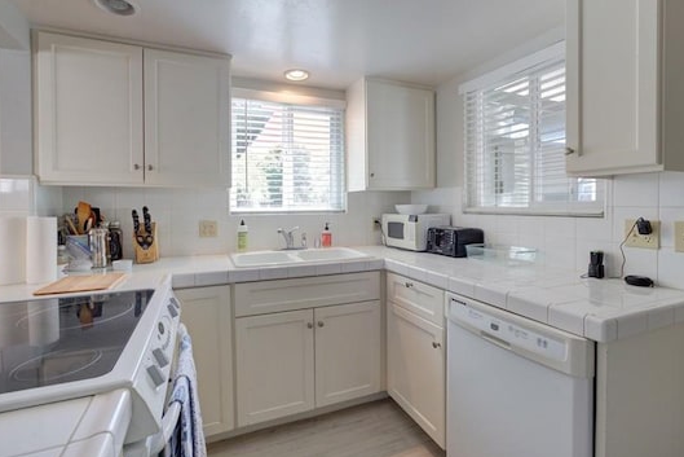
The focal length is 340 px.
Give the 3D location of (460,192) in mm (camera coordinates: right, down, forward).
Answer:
(823, -257, 2383)

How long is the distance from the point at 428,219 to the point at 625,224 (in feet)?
3.48

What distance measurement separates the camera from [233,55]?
1.95m

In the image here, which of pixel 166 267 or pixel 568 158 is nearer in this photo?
pixel 568 158

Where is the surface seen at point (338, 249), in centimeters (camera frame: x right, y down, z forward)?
(-3, 14, 247)

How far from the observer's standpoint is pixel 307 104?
2.46 meters

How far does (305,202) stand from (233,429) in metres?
1.46

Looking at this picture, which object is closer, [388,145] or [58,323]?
[58,323]

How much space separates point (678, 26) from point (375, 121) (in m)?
1.51

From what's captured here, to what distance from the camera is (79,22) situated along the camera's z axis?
5.12ft

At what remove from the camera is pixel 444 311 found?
1.61 meters

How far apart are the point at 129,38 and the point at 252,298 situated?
1486 mm

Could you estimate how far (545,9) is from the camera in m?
1.50

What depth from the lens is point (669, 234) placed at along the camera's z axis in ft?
4.40

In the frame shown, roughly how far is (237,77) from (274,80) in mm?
253

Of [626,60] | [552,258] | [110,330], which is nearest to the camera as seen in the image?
[110,330]

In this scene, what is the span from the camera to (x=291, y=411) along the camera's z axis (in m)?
1.91

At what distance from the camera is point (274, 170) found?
244cm

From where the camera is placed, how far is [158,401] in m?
0.77

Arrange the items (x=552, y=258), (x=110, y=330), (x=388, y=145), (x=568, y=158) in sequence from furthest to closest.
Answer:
1. (x=388, y=145)
2. (x=552, y=258)
3. (x=568, y=158)
4. (x=110, y=330)

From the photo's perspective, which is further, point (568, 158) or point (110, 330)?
point (568, 158)

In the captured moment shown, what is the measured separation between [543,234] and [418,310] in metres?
0.79

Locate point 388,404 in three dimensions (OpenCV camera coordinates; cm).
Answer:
(29, 108, 218)
